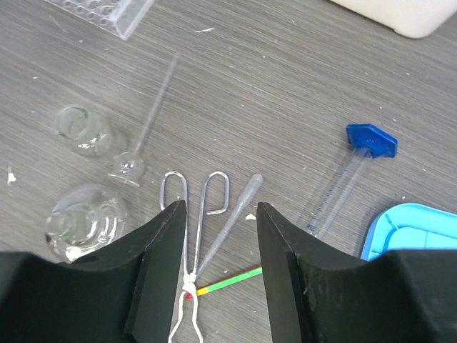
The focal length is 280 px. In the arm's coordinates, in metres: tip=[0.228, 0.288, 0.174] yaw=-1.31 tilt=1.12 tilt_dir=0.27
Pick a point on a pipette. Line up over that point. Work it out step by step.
Pipette: at (254, 184)
Where the gripper would land: (227, 227)
Error right in the image ≈ 0.030 m
Error up in the image ≈ 0.046 m
Image right, in the arm's axes = (cos(yaw), sin(yaw)) = (cos(-1.31), sin(-1.31)) = (0.258, -0.966)
Image up, in the arm's axes = (-sin(yaw), cos(yaw)) = (0.966, 0.258)
Move = error right × image right + error up × image up = 0.030 × (0.258, -0.966) + 0.046 × (0.966, 0.258) = (0.052, -0.017) m
Target = tip + move = (0.228, 0.288) + (0.052, -0.017) = (0.280, 0.271) m
Distance to move = √(0.052² + (-0.017)²) = 0.055 m
Lined up before the move (within 0.02 m)? 0.055 ≥ 0.02, so no
